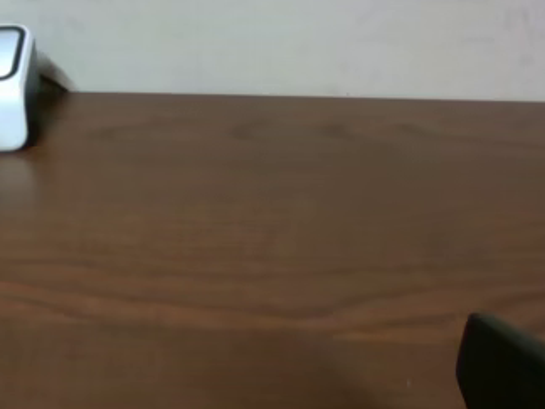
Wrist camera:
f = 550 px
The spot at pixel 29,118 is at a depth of 46.4 cm.
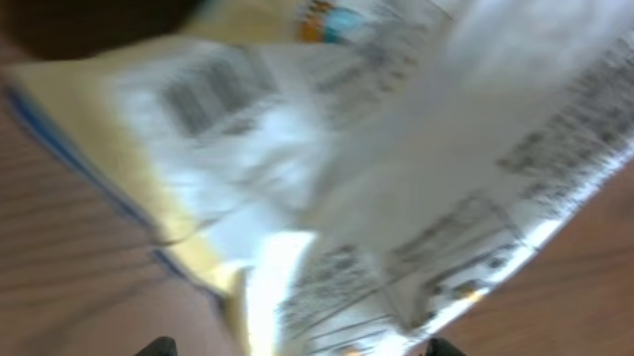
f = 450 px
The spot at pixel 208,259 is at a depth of 11.7 cm.
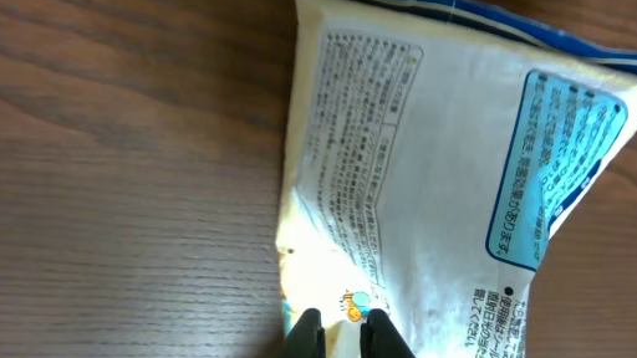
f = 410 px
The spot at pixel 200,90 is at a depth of 16.2 cm.
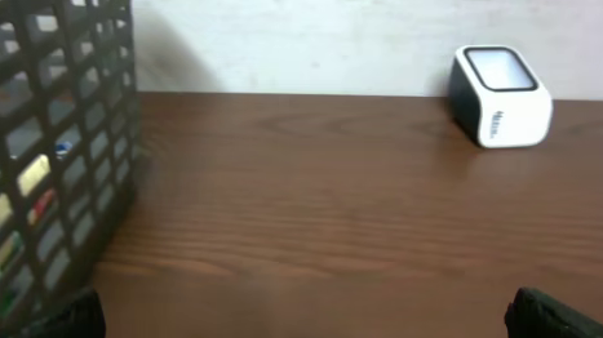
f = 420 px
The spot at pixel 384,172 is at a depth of 44.4 cm.
